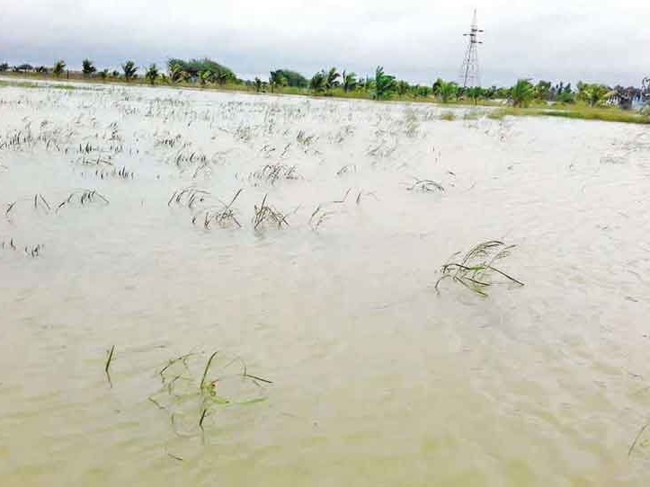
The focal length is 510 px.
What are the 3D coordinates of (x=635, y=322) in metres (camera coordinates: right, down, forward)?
(1.88, 0.48, 3.05)

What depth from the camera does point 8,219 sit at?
434 cm

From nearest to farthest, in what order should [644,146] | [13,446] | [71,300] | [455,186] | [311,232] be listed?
[13,446]
[71,300]
[311,232]
[455,186]
[644,146]

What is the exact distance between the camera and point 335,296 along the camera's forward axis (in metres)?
3.28

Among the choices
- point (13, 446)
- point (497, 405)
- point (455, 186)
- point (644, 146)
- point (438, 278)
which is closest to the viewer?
point (13, 446)

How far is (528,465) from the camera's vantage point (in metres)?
1.88

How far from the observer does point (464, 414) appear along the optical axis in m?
2.16

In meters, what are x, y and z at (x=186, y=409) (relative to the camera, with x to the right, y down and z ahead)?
(-0.57, 0.68, 2.11)

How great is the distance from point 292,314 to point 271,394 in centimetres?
82

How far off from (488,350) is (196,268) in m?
2.03

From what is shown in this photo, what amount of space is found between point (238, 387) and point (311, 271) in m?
1.49

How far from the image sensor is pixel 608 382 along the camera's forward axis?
2.43 meters

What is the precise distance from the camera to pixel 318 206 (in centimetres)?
546

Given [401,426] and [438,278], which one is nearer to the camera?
[401,426]

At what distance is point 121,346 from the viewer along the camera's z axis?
8.37ft

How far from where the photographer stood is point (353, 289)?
11.2 ft

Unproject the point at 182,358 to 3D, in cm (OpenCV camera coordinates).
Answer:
(-67, 54, 242)

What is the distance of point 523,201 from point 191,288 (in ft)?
14.2

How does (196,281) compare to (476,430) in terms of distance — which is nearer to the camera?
(476,430)

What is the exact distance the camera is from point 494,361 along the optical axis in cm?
259

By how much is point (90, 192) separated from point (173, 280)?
246cm

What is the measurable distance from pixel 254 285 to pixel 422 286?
1136 millimetres

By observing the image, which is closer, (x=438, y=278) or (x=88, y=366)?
(x=88, y=366)
